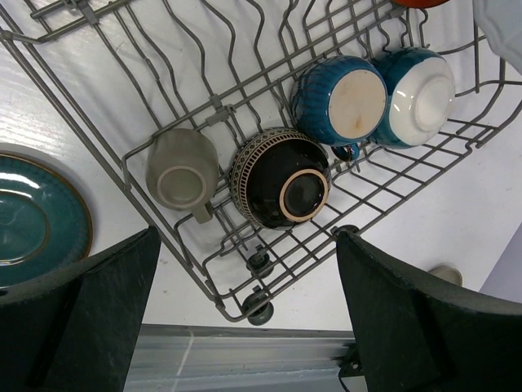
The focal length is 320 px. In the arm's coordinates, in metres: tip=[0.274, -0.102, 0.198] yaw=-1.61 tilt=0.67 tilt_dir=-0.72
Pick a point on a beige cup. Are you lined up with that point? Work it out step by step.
Beige cup: pixel (182, 171)
Where the gripper would land if lowered vertically: (182, 167)
Offset right in the image ~ 0.000 m
Offset up in the image ~ -0.004 m
Image right, in the arm's axes = (cos(yaw), sin(yaw)) = (cos(-1.61), sin(-1.61)) = (-0.039, -0.999)
Image up, in the arm's axes = (-sin(yaw), cos(yaw)) = (0.999, -0.039)
Move = offset right * image right + offset up * image up = 0.000 * (-0.039, -0.999) + (-0.004) * (0.999, -0.039) = (-0.004, 0.000) m
Goal = tip + move = (0.274, -0.102) + (-0.004, 0.000) = (0.270, -0.102) m
Distance to move = sqrt((-0.004)**2 + 0.000**2) = 0.004 m
Lined up (within 0.02 m)? 0.004 < 0.02, so yes
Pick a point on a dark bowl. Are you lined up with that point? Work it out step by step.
Dark bowl: pixel (280, 173)
Where the gripper would land if lowered vertically: (182, 167)
Offset right in the image ~ 0.090 m
Offset up in the image ~ -0.016 m
Image right, in the arm's axes = (cos(yaw), sin(yaw)) = (cos(-1.61), sin(-1.61)) = (-0.039, -0.999)
Image up, in the arm's axes = (-sin(yaw), cos(yaw)) = (0.999, -0.039)
Move = offset right * image right + offset up * image up = 0.090 * (-0.039, -0.999) + (-0.016) * (0.999, -0.039) = (-0.019, -0.089) m
Goal = tip + move = (0.274, -0.102) + (-0.019, -0.089) = (0.255, -0.191) m
Distance to move = sqrt((-0.019)**2 + (-0.089)**2) = 0.091 m
Lined up (within 0.02 m)? 0.091 >= 0.02, so no
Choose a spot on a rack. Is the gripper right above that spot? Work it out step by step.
Rack: pixel (232, 97)
Where the gripper would land if lowered vertically: (182, 167)
Offset right in the image ~ 0.067 m
Offset up in the image ~ 0.048 m
Image right, in the arm's axes = (cos(yaw), sin(yaw)) = (cos(-1.61), sin(-1.61)) = (-0.039, -0.999)
Image up, in the arm's axes = (-sin(yaw), cos(yaw)) = (0.999, -0.039)
Move = offset right * image right + offset up * image up = 0.067 * (-0.039, -0.999) + 0.048 * (0.999, -0.039) = (0.045, -0.069) m
Goal = tip + move = (0.274, -0.102) + (0.045, -0.069) = (0.319, -0.171) m
Distance to move = sqrt(0.045**2 + (-0.069)**2) = 0.082 m
Lined up (within 0.02 m)? 0.082 >= 0.02, so no
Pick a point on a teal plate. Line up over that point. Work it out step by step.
Teal plate: pixel (46, 224)
Where the gripper would land if lowered vertically: (182, 167)
Offset right in the image ~ -0.111 m
Offset up in the image ~ -0.055 m
Image right, in the arm's axes = (cos(yaw), sin(yaw)) = (cos(-1.61), sin(-1.61)) = (-0.039, -0.999)
Image up, in the arm's axes = (-sin(yaw), cos(yaw)) = (0.999, -0.039)
Move = offset right * image right + offset up * image up = -0.111 * (-0.039, -0.999) + (-0.055) * (0.999, -0.039) = (-0.051, 0.113) m
Goal = tip + move = (0.274, -0.102) + (-0.051, 0.113) = (0.223, 0.011) m
Distance to move = sqrt((-0.051)**2 + 0.113**2) = 0.124 m
Lined up before the move (within 0.02 m)? 0.124 >= 0.02, so no
